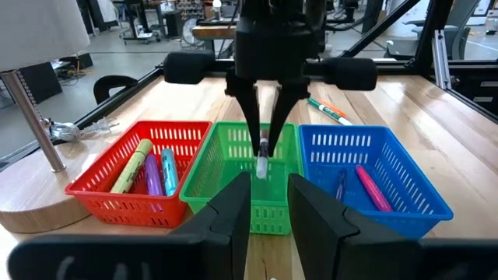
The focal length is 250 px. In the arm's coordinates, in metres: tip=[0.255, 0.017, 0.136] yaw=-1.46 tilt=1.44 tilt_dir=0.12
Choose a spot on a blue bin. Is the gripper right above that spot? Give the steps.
Blue bin: pixel (373, 175)
Where the gripper would land: below the picture
Gap right in the picture ≈ 0.145 m
Gap up in the picture ≈ 0.186 m
Picture right, in the arm's axes = (cos(yaw), sin(yaw)) = (cos(-1.46), sin(-1.46)) = (0.111, -0.994)
Picture up, in the arm's axes = (-sin(yaw), cos(yaw)) = (0.994, 0.111)
Move = gap right × picture right + gap up × picture up = 0.145 × (0.111, -0.994) + 0.186 × (0.994, 0.111) = (0.201, -0.123) m
Goal = tip + move = (0.255, 0.017) + (0.201, -0.123) = (0.456, -0.106) m
Distance to move = √(0.201² + (-0.123)²) = 0.236 m
Lined up (within 0.02 m)? 0.236 ≥ 0.02, so no
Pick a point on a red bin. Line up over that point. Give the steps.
Red bin: pixel (141, 175)
Where the gripper would land: below the picture
Gap right in the picture ≈ -0.159 m
Gap up in the picture ≈ 0.182 m
Picture right, in the arm's axes = (cos(yaw), sin(yaw)) = (cos(-1.46), sin(-1.46)) = (0.111, -0.994)
Picture up, in the arm's axes = (-sin(yaw), cos(yaw)) = (0.994, 0.111)
Move = gap right × picture right + gap up × picture up = -0.159 × (0.111, -0.994) + 0.182 × (0.994, 0.111) = (0.163, 0.178) m
Goal = tip + move = (0.255, 0.017) + (0.163, 0.178) = (0.418, 0.195) m
Distance to move = √(0.163² + 0.178²) = 0.241 m
Lined up before moving (within 0.02 m)? 0.241 ≥ 0.02, so no
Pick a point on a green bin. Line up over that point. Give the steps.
Green bin: pixel (226, 166)
Where the gripper would land: below the picture
Gap right in the picture ≈ -0.050 m
Gap up in the picture ≈ 0.213 m
Picture right, in the arm's axes = (cos(yaw), sin(yaw)) = (cos(-1.46), sin(-1.46)) = (0.111, -0.994)
Picture up, in the arm's axes = (-sin(yaw), cos(yaw)) = (0.994, 0.111)
Move = gap right × picture right + gap up × picture up = -0.050 × (0.111, -0.994) + 0.213 × (0.994, 0.111) = (0.206, 0.073) m
Goal = tip + move = (0.255, 0.017) + (0.206, 0.073) = (0.461, 0.090) m
Distance to move = √(0.206² + 0.073²) = 0.219 m
Lined up before moving (within 0.02 m)? 0.219 ≥ 0.02, so no
